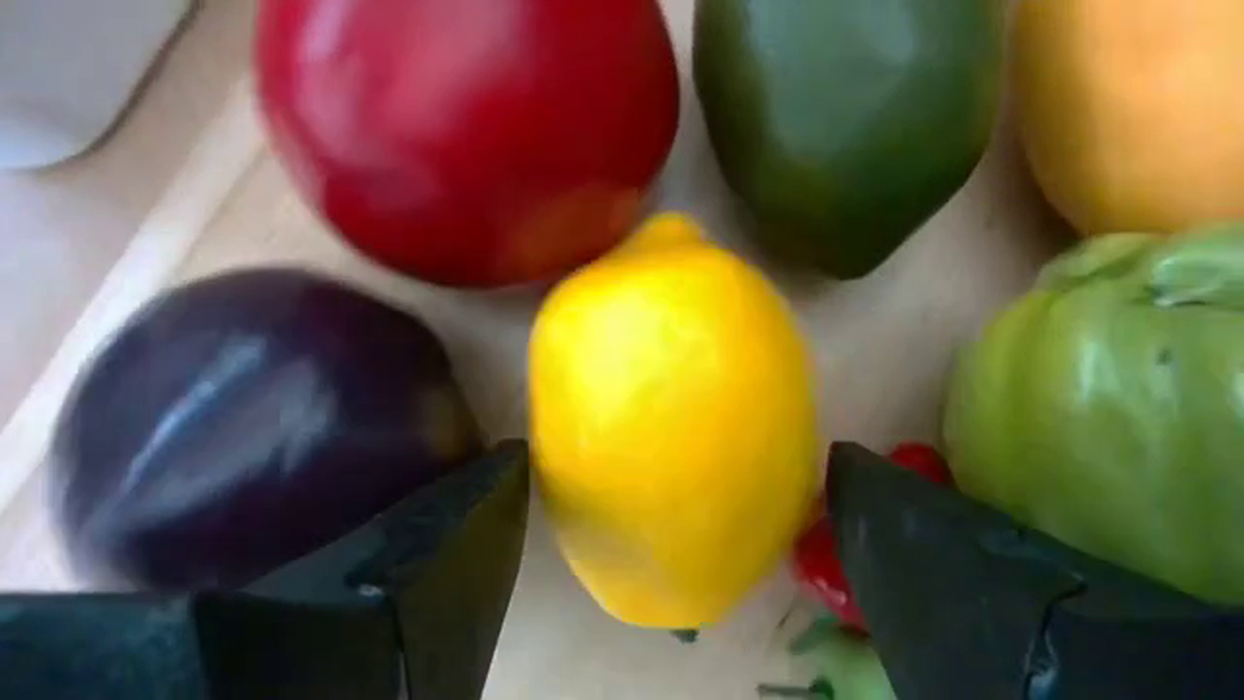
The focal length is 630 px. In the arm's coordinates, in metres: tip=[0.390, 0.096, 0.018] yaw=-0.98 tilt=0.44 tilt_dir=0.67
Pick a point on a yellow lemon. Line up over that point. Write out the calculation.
Yellow lemon: at (669, 448)
Spot straight below the gripper: (685, 465)
Offset right in the image ≈ -0.003 m
Offset up in the image ≈ 0.004 m
Image right, in the arm's axes = (cos(yaw), sin(yaw)) = (cos(-0.98), sin(-0.98)) = (0.557, -0.830)
Image up, in the arm's axes = (-sin(yaw), cos(yaw)) = (0.830, 0.557)
Move = offset right * image right + offset up * image up = -0.003 * (0.557, -0.830) + 0.004 * (0.830, 0.557) = (0.002, 0.005) m
Target = tip + move = (0.390, 0.096) + (0.002, 0.005) = (0.392, 0.101) m
Length of the move = sqrt(0.002^2 + 0.005^2) = 0.005 m
Lined up already (within 0.02 m)? 0.005 < 0.02, so yes
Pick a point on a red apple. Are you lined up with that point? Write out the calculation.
Red apple: at (467, 127)
Spot straight below the gripper: (685, 465)
Offset right in the image ≈ -0.031 m
Offset up in the image ≈ 0.049 m
Image right, in the arm's axes = (cos(yaw), sin(yaw)) = (cos(-0.98), sin(-0.98)) = (0.557, -0.830)
Image up, in the arm's axes = (-sin(yaw), cos(yaw)) = (0.830, 0.557)
Move = offset right * image right + offset up * image up = -0.031 * (0.557, -0.830) + 0.049 * (0.830, 0.557) = (0.023, 0.053) m
Target = tip + move = (0.390, 0.096) + (0.023, 0.053) = (0.413, 0.149) m
Length of the move = sqrt(0.023^2 + 0.053^2) = 0.058 m
Lined up (within 0.02 m)? 0.058 >= 0.02, so no
